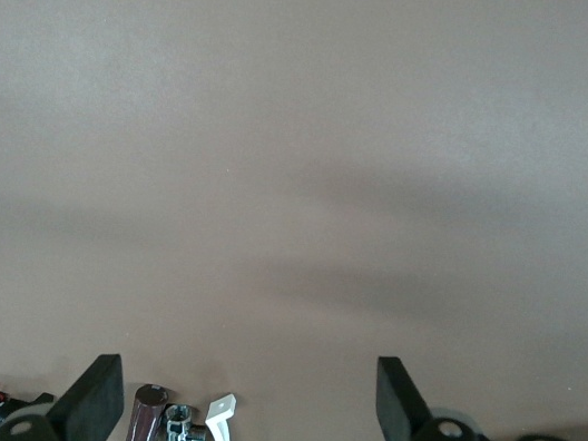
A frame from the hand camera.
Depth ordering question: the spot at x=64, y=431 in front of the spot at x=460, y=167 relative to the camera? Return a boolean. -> True
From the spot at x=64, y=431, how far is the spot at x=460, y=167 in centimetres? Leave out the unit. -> 34.5
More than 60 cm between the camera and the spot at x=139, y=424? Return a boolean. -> False
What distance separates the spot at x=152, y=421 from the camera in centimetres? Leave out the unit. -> 37.4
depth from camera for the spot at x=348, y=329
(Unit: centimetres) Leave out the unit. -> 39.6
